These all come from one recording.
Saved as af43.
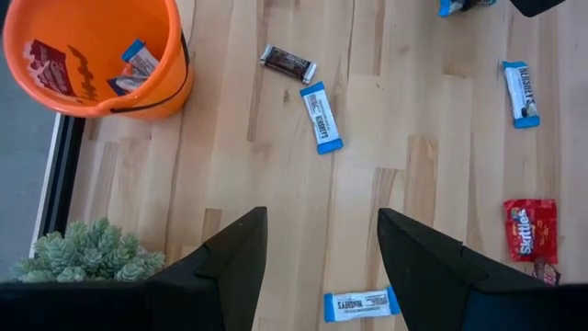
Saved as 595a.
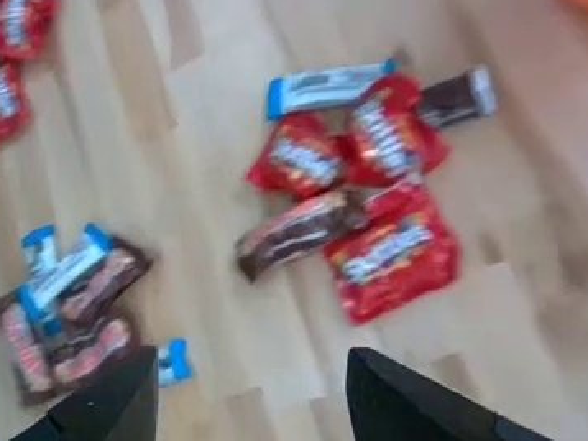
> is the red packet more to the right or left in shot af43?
right
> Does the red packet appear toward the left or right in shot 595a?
right
